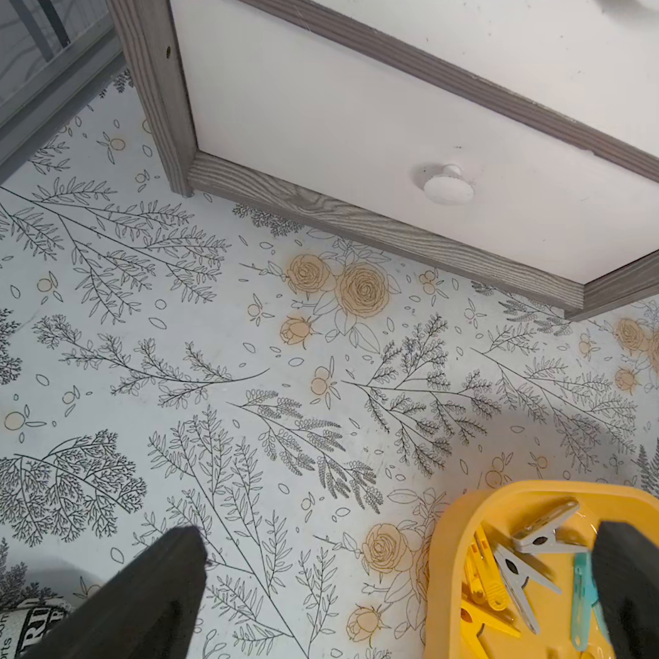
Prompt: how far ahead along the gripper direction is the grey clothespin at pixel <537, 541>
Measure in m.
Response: About 0.124 m

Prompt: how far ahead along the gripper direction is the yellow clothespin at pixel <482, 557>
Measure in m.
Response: About 0.106 m

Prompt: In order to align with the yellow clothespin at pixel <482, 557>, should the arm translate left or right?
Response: Right

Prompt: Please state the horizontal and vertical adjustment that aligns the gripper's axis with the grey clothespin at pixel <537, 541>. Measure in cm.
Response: Right: 9.7 cm, then down: 17.6 cm

